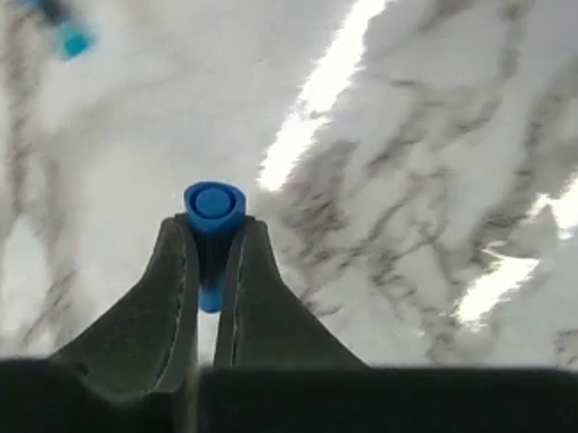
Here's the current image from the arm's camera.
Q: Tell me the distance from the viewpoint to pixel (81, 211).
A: around 26.2 cm
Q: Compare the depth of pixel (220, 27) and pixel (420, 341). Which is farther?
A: pixel (420, 341)
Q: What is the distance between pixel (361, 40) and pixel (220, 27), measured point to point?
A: around 4.3 cm
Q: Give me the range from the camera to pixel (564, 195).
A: around 19.1 cm
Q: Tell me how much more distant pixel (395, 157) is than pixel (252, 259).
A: around 8.6 cm
